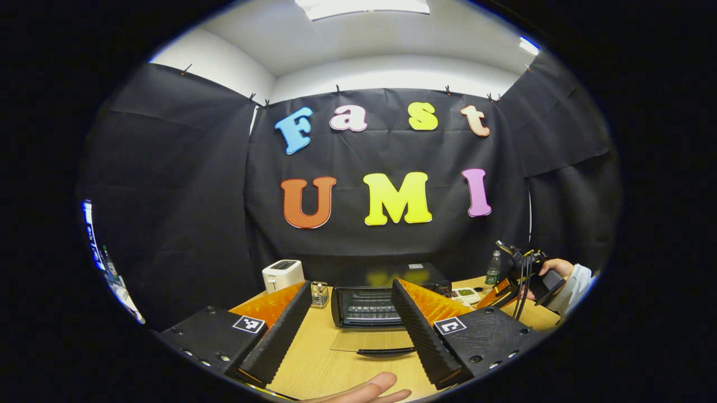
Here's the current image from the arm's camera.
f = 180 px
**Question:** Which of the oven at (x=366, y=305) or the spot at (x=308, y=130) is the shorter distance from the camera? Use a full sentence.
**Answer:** Comparing the oven at (x=366, y=305) and the spot at (x=308, y=130), the smaller distance from the camera belongs to the oven at (x=366, y=305).

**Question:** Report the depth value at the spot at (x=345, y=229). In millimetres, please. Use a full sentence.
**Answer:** The distance from the camera to the spot at (x=345, y=229) is 849 millimetres.

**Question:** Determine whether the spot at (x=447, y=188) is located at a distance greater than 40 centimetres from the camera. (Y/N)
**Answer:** Y

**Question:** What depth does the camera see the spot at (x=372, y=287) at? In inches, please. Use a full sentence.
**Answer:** Relative to the camera, the spot at (x=372, y=287) sits at a depth of 15.7 inches.

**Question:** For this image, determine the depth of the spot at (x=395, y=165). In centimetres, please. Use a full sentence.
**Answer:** In camera coordinates, the spot at (x=395, y=165) has a depth of 88.8 centimetres.

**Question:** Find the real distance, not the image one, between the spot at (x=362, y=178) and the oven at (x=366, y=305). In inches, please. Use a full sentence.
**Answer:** The distance of the spot at (x=362, y=178) from the oven at (x=366, y=305) is about 25.9 inches.

